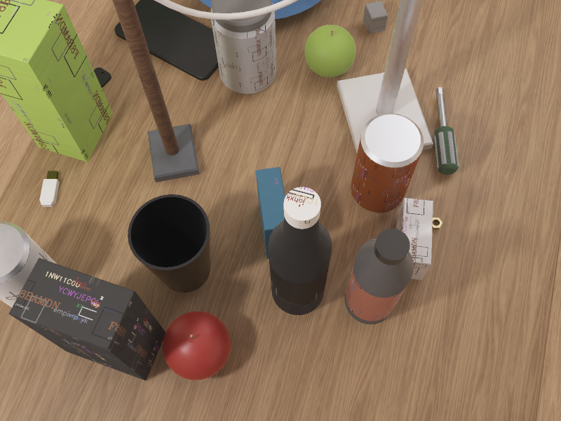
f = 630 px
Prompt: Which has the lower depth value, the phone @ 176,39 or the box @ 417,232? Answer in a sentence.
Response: The box is in front.

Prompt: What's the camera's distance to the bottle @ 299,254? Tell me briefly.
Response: About 55.5 cm from the camera.

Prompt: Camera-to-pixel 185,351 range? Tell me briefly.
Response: 62.4 cm.

